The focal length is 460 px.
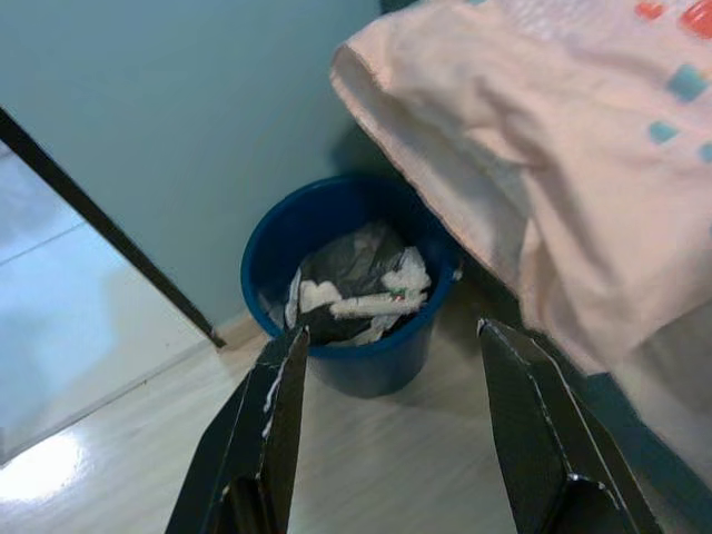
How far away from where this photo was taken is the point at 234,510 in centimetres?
6.6

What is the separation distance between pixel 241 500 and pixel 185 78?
1.725ft

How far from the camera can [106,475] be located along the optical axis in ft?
2.518

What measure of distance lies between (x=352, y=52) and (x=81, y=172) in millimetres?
336

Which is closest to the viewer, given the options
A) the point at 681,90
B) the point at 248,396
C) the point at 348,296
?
the point at 248,396

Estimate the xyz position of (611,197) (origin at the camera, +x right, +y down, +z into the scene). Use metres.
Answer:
(0.181, -0.050, 0.326)

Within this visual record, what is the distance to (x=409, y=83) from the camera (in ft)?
1.311

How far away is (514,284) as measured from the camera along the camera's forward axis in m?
0.440

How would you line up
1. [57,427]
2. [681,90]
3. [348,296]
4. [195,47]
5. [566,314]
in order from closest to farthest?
[681,90] → [566,314] → [195,47] → [348,296] → [57,427]

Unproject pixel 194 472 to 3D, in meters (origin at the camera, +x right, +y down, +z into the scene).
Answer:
(-0.025, 0.031, 0.069)

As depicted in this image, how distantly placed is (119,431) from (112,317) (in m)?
0.263

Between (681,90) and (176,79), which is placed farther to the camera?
(176,79)

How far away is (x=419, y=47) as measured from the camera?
379 millimetres

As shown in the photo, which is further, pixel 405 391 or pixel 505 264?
pixel 405 391

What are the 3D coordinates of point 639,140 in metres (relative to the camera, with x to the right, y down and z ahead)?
(0.197, -0.089, 0.318)

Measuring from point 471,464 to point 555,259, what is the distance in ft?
1.520

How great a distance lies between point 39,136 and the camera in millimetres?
463

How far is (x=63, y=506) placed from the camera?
2.445 feet

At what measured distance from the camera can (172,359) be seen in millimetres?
887

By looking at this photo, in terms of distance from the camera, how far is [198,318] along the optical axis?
780 millimetres

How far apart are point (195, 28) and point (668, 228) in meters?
0.472

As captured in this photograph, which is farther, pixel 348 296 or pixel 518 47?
pixel 348 296

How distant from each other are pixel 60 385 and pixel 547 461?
1.044 m
